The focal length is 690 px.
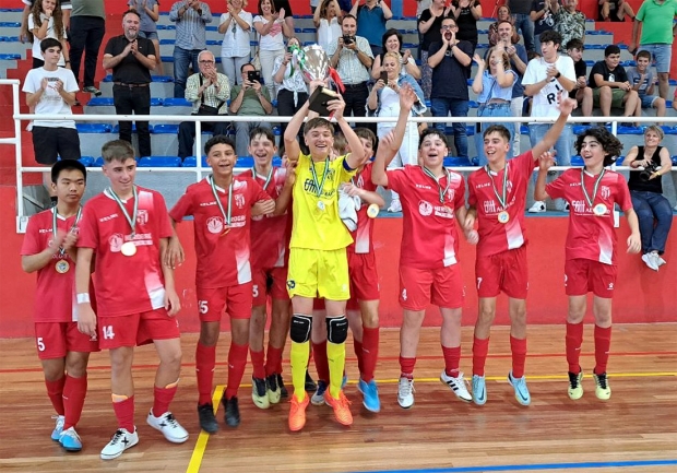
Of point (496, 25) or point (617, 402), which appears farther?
point (496, 25)

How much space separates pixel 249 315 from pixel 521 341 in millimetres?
2065

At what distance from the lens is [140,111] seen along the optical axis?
8547mm

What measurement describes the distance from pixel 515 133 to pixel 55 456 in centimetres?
590

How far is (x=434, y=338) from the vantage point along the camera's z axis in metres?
7.33

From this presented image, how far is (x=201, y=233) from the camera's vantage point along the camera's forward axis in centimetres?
473

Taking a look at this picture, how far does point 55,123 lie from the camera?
7.43m

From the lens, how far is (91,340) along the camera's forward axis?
4.41 metres

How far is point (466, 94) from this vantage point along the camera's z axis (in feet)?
28.8

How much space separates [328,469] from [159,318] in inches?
54.5

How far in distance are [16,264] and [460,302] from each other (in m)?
4.83

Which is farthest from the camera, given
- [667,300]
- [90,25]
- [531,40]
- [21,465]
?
[531,40]

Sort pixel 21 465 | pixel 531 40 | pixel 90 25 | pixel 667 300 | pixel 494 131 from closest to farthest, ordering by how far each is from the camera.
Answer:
pixel 21 465 < pixel 494 131 < pixel 667 300 < pixel 90 25 < pixel 531 40

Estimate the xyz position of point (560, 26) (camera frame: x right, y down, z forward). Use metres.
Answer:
(3.58, -3.38, 11.07)

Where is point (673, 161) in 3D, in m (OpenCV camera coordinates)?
(4.48, -1.01, 9.20)

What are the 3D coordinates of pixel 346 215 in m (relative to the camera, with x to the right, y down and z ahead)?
(0.06, -0.14, 4.63)

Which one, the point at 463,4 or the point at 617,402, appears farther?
the point at 463,4

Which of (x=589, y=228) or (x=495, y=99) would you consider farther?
(x=495, y=99)

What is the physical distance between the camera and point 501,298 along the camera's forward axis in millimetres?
7867

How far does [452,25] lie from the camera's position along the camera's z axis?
347 inches

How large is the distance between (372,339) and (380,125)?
11.7 ft

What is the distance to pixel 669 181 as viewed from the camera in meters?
8.71

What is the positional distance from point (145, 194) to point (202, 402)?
1472mm
